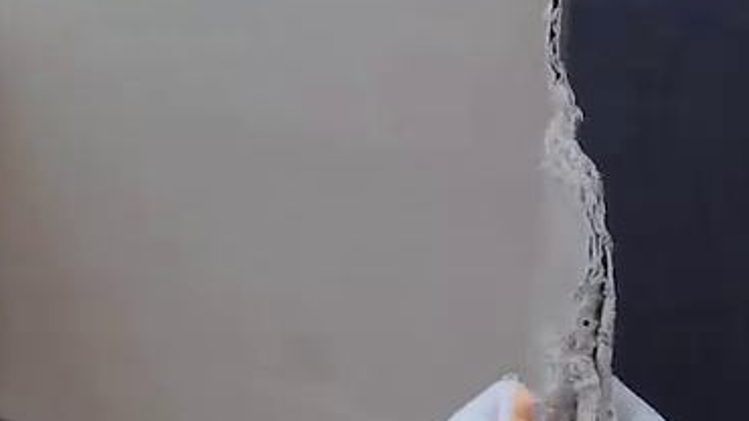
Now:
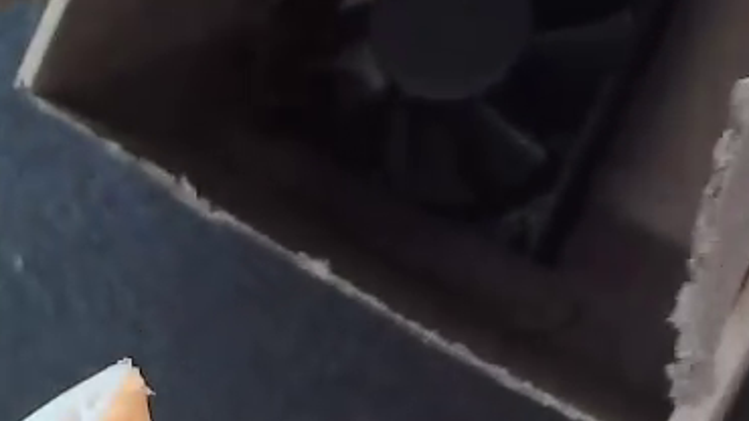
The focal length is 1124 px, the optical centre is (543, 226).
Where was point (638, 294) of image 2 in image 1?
out of view
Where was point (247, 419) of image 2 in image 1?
out of view
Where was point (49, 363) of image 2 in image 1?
out of view
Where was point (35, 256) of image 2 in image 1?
out of view
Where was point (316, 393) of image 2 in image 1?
out of view
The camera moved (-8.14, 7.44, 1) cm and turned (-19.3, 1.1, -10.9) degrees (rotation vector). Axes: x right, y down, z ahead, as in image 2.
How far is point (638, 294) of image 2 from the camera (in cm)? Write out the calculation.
Match in image 1: out of view, so can't triangulate
Depth by eye ≈ 28.7 cm
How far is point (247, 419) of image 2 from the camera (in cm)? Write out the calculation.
Match in image 1: out of view, so can't triangulate
Depth by eye ≈ 31.0 cm
